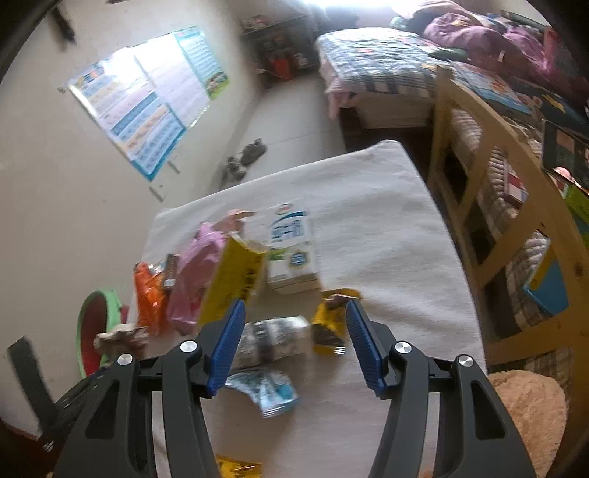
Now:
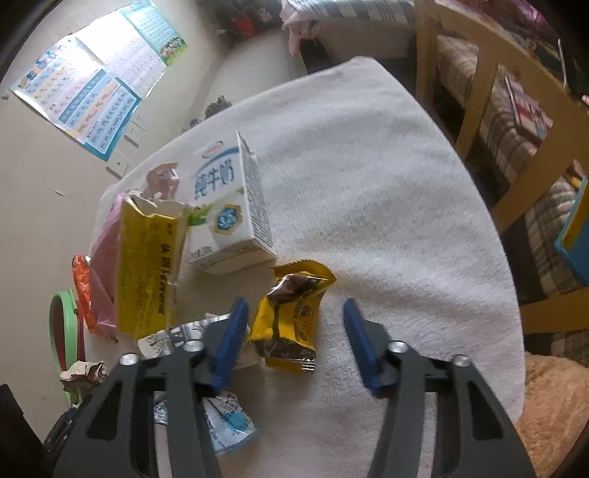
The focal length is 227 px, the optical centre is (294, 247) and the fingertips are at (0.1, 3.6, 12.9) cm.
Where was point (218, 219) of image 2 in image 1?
[292, 258]
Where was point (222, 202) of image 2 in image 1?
[294, 248]
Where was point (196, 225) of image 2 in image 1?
[274, 260]
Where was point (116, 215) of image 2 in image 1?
[206, 241]
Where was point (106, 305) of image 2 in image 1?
[183, 306]
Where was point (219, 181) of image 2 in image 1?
[291, 233]
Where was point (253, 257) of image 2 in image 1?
[309, 285]
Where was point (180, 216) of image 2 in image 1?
[264, 253]
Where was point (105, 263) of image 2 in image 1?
[191, 275]
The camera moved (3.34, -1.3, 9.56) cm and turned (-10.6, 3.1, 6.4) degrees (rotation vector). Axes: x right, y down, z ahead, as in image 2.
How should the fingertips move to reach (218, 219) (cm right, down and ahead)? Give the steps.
In image 1: (292, 258)
Lens distortion: small
Corrected for the turn = (292, 258) rotated by (10.6, -3.1, -6.4) degrees = (279, 217)
Parallax in x = 279 - 218 = 61 px
Pixels from centre = 279 - 294 = -15 px
Depth = (focal length * move right - pixels from centre * move ahead) / parallax = (227 * 3.34 - (-15) * 9.56) / 61 = (758.18 - (-143.4)) / 61 = 901.58 / 61 = 14.8 cm
Right of the camera: about -5.2 cm
Down from the camera: about -1.9 cm
Offset = (right, down, depth) - fingertips = (-5.2, -1.9, 14.8) - (0.1, 3.6, 12.9) = (-5.3, -5.5, 1.9) cm
Between the fingers? no
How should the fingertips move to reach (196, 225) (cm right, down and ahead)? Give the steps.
In image 1: (274, 260)
Lens distortion: too large to triangulate
Estimated depth: about 14.9 cm
Right of the camera: about -7.0 cm
Down from the camera: about -1.5 cm
Offset = (right, down, depth) - fingertips = (-7.0, -1.5, 14.9) - (0.1, 3.6, 12.9) = (-7.1, -5.1, 2.0) cm
Between the fingers? no
